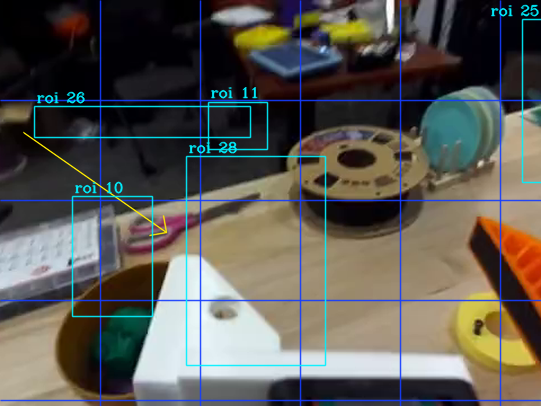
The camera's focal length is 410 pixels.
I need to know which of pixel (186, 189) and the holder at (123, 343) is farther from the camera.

Pixel (186, 189), by depth.

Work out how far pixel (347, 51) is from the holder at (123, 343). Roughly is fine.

Just about 127 centimeters.

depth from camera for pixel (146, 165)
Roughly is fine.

Depth: 246 centimeters.

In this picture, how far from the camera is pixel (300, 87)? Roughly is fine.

Around 129 centimeters.

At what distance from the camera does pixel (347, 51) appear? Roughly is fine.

Looks like 140 centimeters.

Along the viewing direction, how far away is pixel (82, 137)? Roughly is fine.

About 289 centimeters from the camera.

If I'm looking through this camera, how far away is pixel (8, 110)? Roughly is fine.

273 centimeters.

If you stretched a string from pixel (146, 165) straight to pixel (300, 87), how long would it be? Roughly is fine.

approx 145 centimeters

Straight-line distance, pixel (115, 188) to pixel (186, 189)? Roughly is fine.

It comes to 43 centimeters.

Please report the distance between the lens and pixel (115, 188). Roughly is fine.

Estimated at 237 centimeters.

